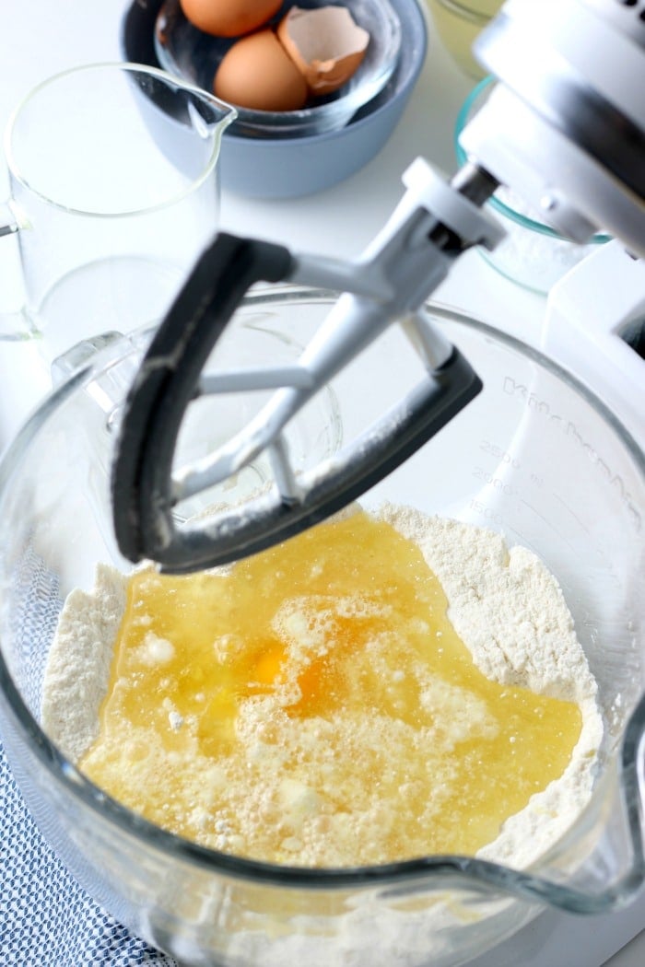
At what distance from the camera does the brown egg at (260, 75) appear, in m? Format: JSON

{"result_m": 0.970}

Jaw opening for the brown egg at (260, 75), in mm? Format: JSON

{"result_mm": 45}

